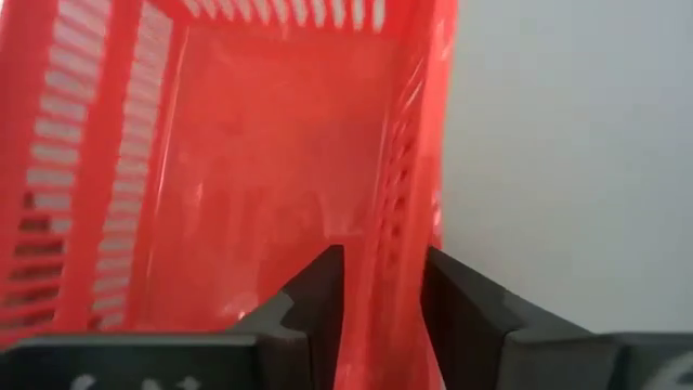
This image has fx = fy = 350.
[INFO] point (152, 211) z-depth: 20.2 cm.
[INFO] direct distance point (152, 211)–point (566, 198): 25.6 cm.
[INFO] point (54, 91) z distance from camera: 15.1 cm.
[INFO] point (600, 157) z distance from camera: 22.6 cm.
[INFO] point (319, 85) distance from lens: 20.8 cm.
